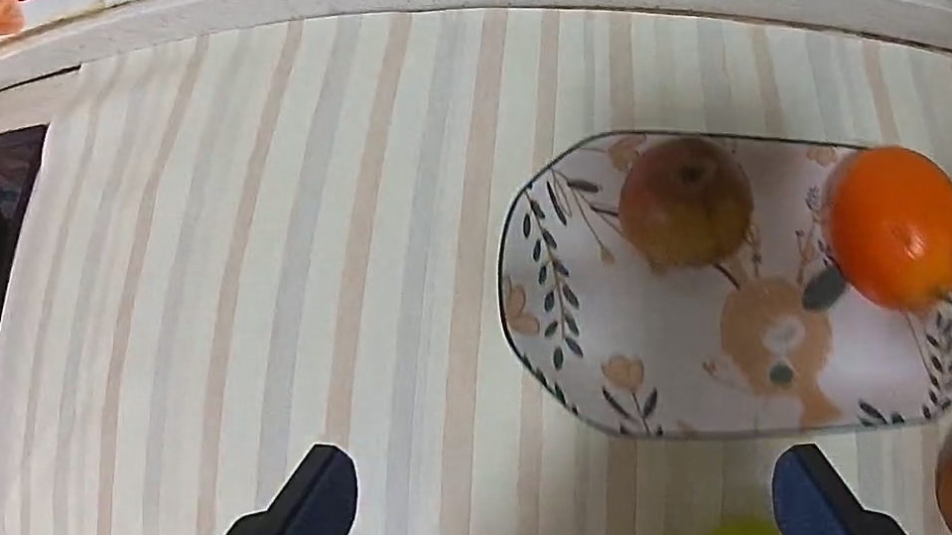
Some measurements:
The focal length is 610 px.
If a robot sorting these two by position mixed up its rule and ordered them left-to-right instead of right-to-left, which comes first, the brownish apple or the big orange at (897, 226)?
The brownish apple.
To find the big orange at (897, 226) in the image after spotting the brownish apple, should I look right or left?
Right.
